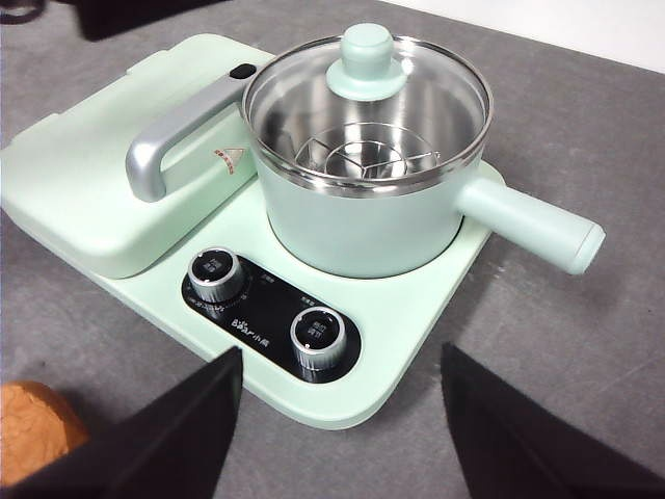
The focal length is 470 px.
Measured from the camera, the small steamer located at (354,224) is 11 inches away.
The distance from the camera to the surface at (307,309) is 12 inches.
Checking the surface at (293,476) against the surface at (205,73), the farther from the camera turns out to be the surface at (205,73).
